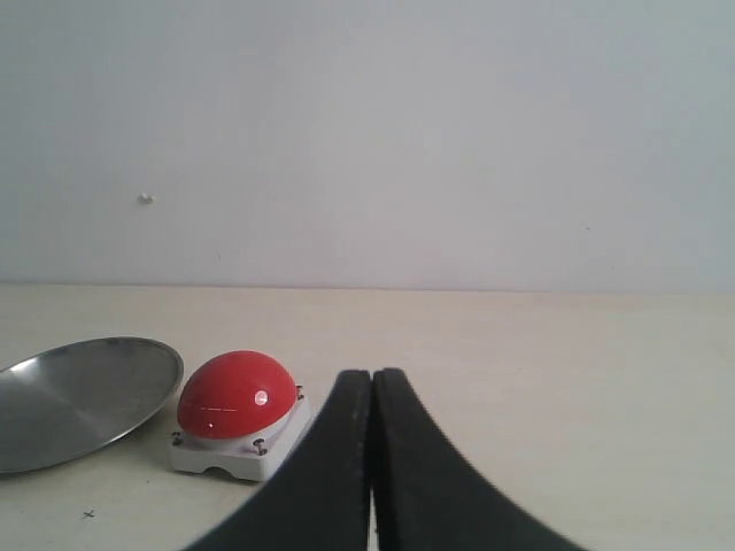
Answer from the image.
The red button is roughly 87 mm across.
